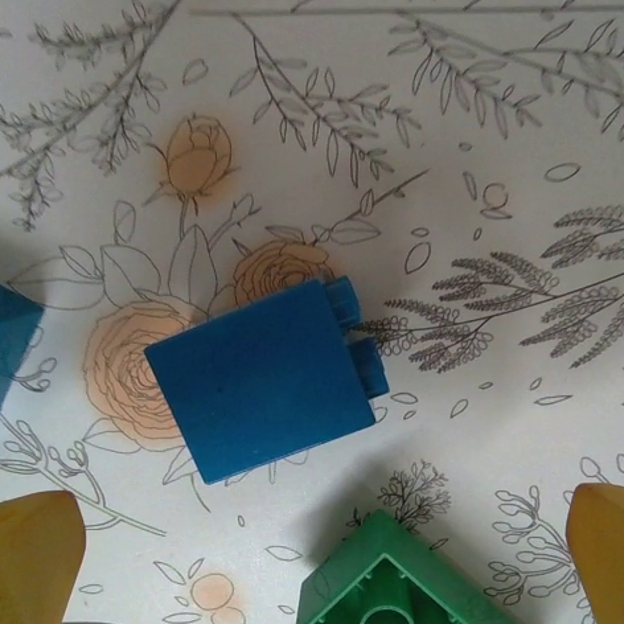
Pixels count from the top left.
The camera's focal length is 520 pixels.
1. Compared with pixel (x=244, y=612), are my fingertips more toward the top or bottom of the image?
The fingertips are nearer the top of the image than pixel (x=244, y=612).
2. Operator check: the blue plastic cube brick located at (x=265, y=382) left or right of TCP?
Left, as far as I can tell.
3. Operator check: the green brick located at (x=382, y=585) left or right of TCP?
Right, as far as I can tell.
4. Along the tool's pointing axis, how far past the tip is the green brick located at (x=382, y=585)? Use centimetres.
1.5 cm in the pointing direction.
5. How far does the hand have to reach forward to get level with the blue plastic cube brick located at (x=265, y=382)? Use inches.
0.7 in from the fingertips.
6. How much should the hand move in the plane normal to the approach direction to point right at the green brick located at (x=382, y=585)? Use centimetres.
Move 1.4 cm right and 3.9 cm down.
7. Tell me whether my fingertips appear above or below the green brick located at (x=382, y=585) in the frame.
In the frame, the fingertips are above the green brick located at (x=382, y=585).
